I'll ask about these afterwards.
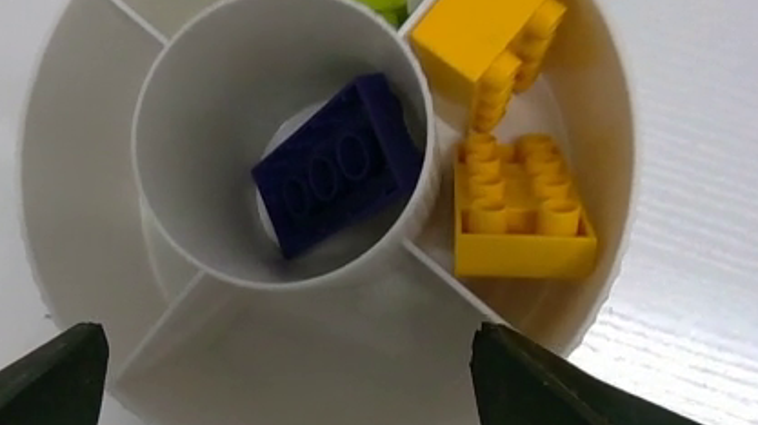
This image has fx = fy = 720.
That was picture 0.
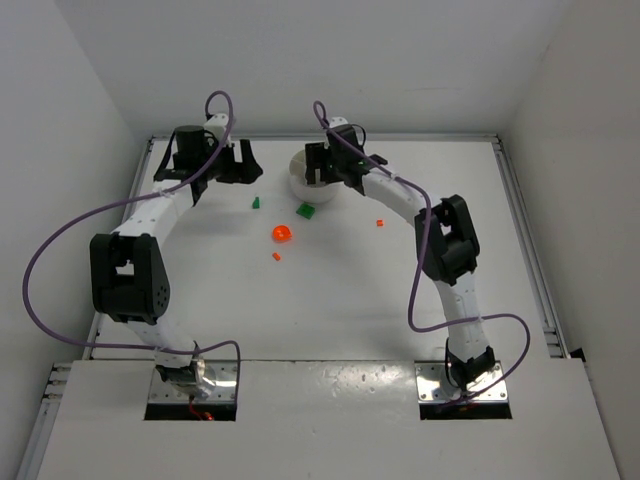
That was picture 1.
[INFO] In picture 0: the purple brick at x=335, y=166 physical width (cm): 3.3
